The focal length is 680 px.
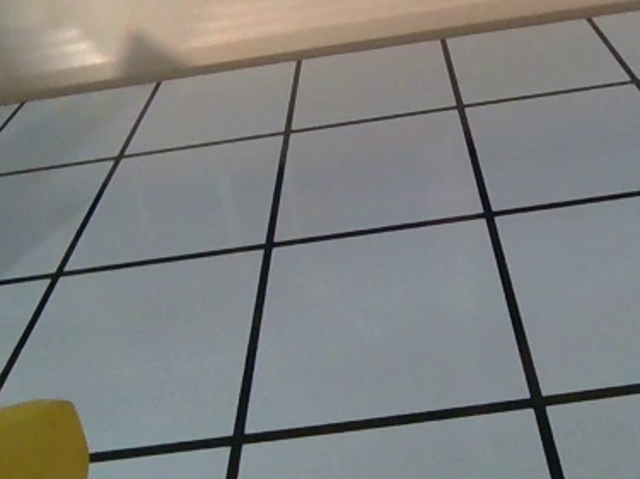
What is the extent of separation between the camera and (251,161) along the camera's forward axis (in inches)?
14.68

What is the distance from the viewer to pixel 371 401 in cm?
23.4

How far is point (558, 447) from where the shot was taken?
8.08 inches

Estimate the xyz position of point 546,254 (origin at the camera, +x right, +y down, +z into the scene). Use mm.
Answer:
(93, 6, 270)

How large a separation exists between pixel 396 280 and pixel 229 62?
0.924 feet

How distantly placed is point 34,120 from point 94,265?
0.189 metres

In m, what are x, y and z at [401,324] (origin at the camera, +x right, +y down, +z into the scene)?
(0.032, 0.032, 0.259)

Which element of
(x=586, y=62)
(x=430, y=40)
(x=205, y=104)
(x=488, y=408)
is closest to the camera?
(x=488, y=408)

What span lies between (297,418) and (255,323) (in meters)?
0.051

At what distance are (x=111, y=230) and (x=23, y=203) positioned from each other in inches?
2.81

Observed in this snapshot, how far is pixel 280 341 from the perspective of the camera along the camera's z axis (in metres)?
0.265

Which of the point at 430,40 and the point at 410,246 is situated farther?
the point at 430,40

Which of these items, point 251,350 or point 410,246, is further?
point 410,246

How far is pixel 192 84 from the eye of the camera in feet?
1.533

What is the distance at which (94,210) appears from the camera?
0.364m

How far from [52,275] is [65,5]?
0.240 metres

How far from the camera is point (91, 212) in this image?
0.369m

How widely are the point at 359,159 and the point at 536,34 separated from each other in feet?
0.571

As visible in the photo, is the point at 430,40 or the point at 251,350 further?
the point at 430,40

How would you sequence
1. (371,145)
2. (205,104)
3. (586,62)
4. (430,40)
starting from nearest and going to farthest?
(371,145)
(586,62)
(205,104)
(430,40)

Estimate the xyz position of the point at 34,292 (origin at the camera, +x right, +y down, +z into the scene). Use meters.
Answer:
(-0.127, 0.023, 0.320)

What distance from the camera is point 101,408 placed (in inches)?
10.20

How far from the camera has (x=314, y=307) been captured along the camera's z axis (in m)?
0.275
